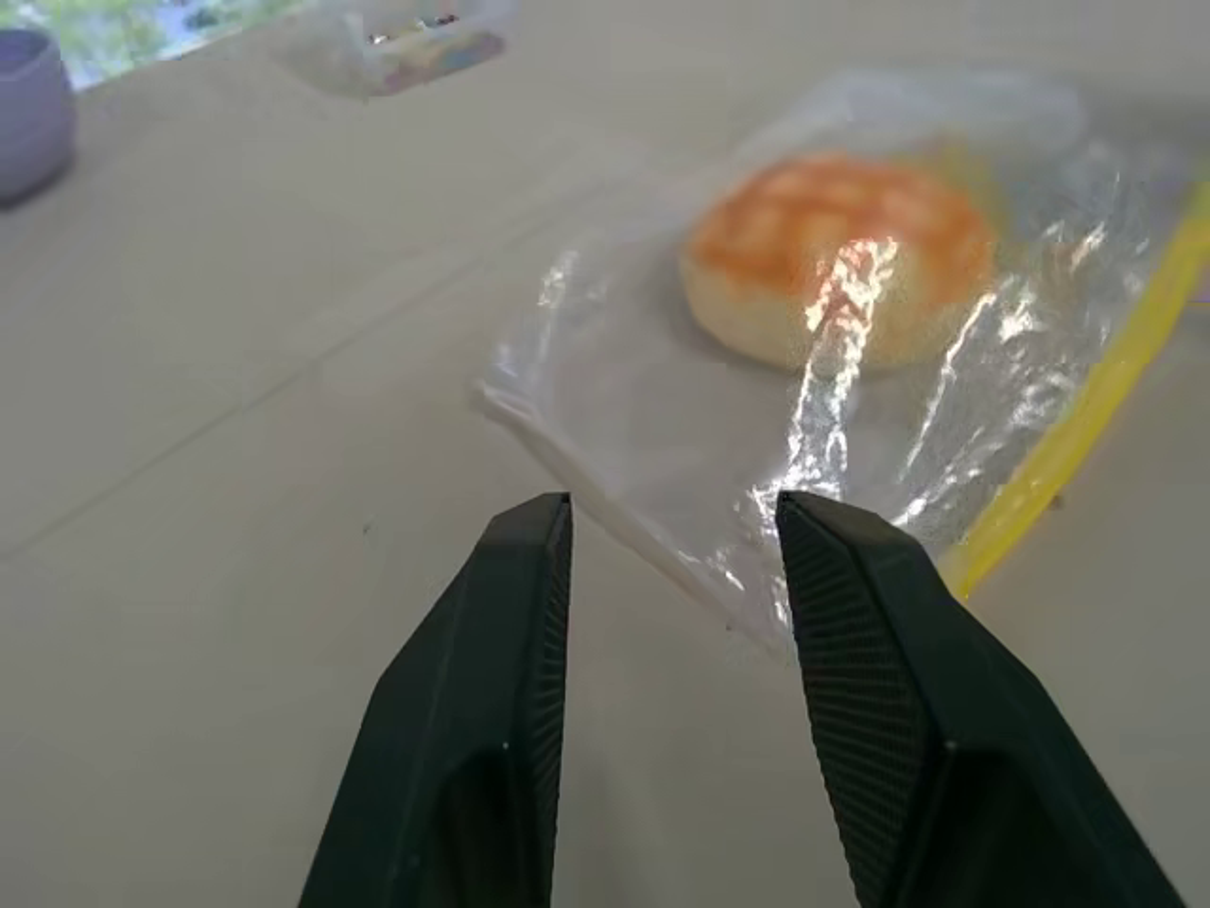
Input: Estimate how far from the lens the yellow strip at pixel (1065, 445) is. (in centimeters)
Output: 18.1 centimeters
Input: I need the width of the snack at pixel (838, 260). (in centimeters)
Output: 9.0 centimeters
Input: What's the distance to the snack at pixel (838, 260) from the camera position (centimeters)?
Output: 21.1 centimeters
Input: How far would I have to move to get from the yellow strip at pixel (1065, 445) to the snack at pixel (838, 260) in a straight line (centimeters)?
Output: 7.6 centimeters
